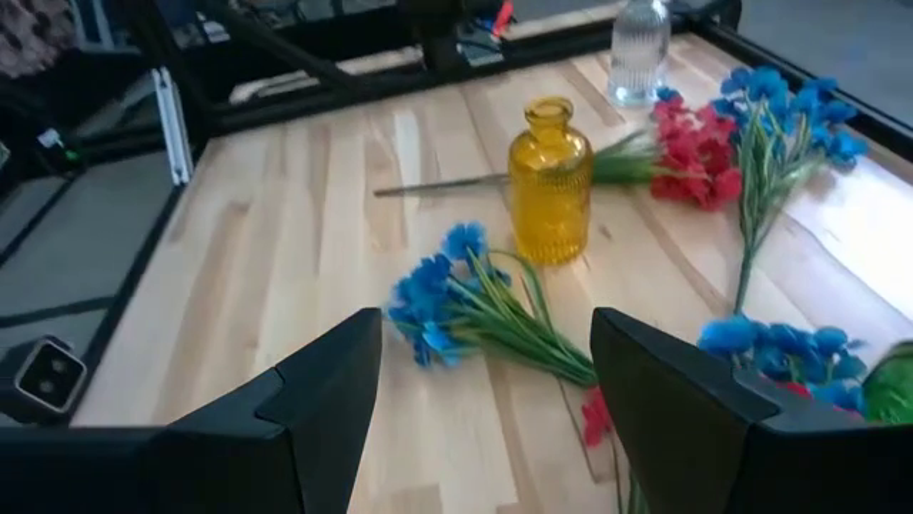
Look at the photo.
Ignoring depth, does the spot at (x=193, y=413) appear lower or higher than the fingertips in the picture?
lower
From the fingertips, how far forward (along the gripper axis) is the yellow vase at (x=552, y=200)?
24.2cm
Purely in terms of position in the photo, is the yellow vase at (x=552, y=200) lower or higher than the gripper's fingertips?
higher
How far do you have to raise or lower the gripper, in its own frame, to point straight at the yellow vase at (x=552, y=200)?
down 2.9cm
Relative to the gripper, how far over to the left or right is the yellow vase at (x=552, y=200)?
right 6.3cm
